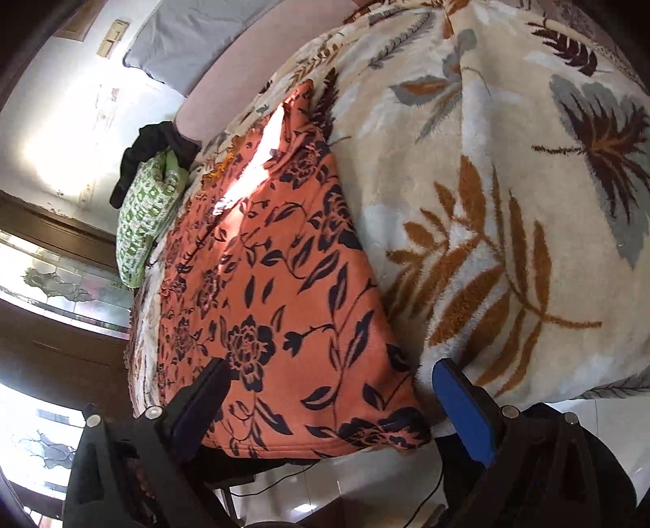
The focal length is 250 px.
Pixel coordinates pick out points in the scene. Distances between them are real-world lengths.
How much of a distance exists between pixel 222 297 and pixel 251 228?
0.09 metres

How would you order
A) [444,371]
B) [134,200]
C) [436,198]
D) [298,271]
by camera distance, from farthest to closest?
[134,200] → [298,271] → [436,198] → [444,371]

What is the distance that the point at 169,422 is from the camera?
0.06 metres

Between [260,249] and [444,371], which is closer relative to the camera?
[444,371]

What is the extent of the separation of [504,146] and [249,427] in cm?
31.3

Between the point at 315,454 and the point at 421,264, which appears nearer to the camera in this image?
the point at 421,264

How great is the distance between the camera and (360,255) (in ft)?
0.57

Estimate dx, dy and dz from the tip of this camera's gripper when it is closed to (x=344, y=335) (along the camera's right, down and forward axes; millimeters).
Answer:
(9, -4, 32)

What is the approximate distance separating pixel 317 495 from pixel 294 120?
3.212ft

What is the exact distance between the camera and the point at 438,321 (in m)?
0.13

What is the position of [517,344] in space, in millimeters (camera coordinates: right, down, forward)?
(101, 32, 104)

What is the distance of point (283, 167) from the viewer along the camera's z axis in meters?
0.28

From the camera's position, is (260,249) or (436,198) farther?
(260,249)

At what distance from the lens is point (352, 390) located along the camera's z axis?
0.483 ft

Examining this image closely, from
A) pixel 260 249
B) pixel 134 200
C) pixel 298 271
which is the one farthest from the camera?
pixel 134 200

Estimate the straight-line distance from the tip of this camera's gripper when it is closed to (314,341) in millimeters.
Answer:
49

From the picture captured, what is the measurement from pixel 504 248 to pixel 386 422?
0.12m

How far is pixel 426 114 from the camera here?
0.17 metres

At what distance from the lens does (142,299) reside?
0.77 meters

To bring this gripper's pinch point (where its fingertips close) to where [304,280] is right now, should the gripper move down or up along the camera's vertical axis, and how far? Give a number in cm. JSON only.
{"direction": "up", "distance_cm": 4.1}

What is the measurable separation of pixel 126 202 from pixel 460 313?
97.5 centimetres

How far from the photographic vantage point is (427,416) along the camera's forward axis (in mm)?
125

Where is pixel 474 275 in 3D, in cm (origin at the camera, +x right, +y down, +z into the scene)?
(7.8, -0.5, 11.8)

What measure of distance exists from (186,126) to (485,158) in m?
0.81

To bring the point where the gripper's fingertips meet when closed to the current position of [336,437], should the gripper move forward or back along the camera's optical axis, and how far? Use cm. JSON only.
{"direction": "forward", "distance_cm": 2.4}

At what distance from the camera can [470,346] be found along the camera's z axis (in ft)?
0.38

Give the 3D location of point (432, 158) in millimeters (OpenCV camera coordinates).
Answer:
(76, -94, 156)
